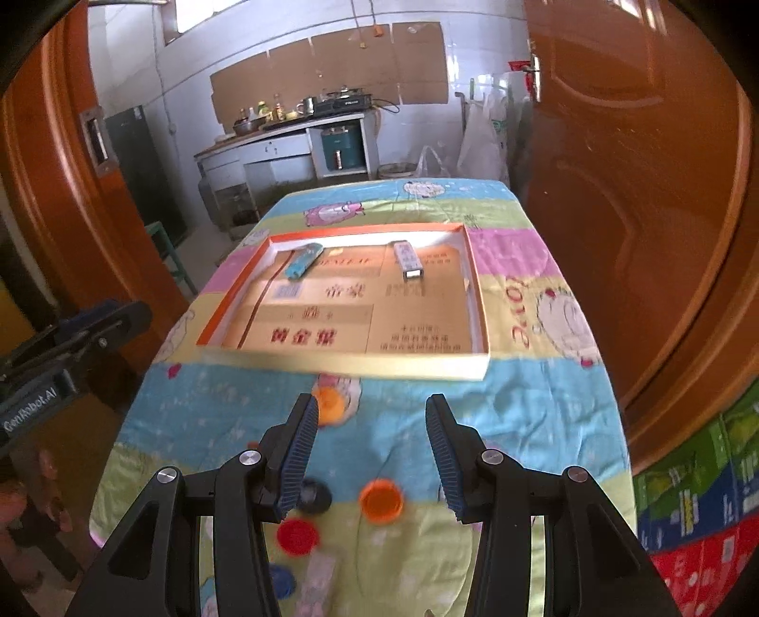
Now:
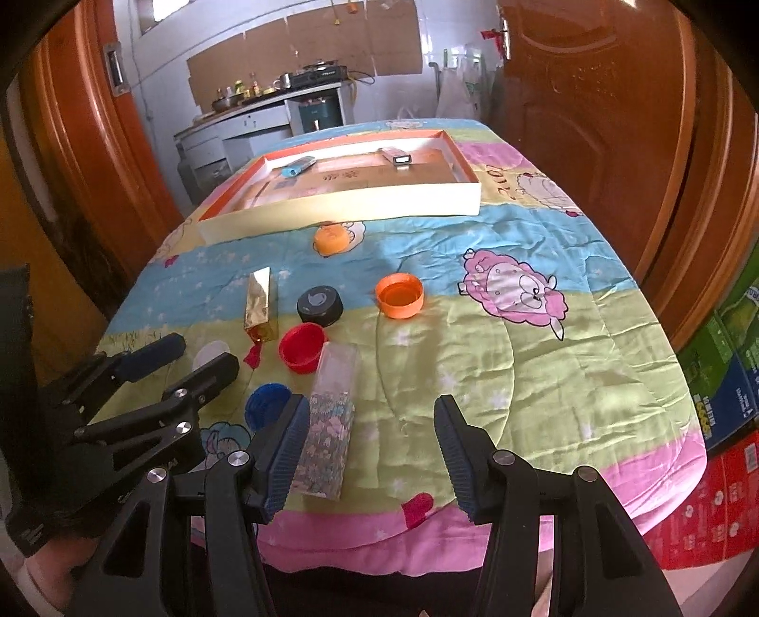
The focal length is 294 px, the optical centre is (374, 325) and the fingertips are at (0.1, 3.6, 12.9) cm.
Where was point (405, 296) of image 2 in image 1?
[386, 506]
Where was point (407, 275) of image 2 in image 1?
[390, 482]
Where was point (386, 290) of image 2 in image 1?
[369, 497]
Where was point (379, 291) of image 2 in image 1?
[363, 496]
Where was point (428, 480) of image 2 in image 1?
out of view
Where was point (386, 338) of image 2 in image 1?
[365, 538]
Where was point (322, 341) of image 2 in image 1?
[312, 535]
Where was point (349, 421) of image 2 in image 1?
[327, 608]
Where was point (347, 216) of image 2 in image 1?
[345, 370]
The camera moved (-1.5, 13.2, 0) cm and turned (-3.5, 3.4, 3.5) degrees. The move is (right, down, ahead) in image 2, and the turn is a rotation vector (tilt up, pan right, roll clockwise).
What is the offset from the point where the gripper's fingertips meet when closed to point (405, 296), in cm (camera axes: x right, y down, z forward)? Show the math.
Same point in image 1: (386, 506)
Lens distortion: too large to triangulate
Depth: about 18.8 cm
Right of the camera = (x - centre x) * depth / focal length = (405 - 374) * 18.8 / 294 = 2.0 cm
Down from the camera = (y - centre y) * depth / focal length = (296 - 325) * 18.8 / 294 = -1.9 cm
From the fingertips = (right, down, depth) - fingertips = (2.0, -1.9, 18.8) - (0.1, 3.6, 12.9) = (1.9, -5.5, 5.9) cm
Between the fingers? no
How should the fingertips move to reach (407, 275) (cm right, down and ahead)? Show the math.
Same point in image 1: (390, 482)
Lens distortion: too large to triangulate
Depth: about 19.2 cm
Right of the camera = (x - centre x) * depth / focal length = (407 - 374) * 19.2 / 294 = 2.2 cm
Down from the camera = (y - centre y) * depth / focal length = (275 - 325) * 19.2 / 294 = -3.3 cm
From the fingertips = (right, down, depth) - fingertips = (2.2, -3.3, 19.2) - (0.1, 3.6, 12.9) = (2.1, -6.9, 6.3) cm
Between the fingers? no
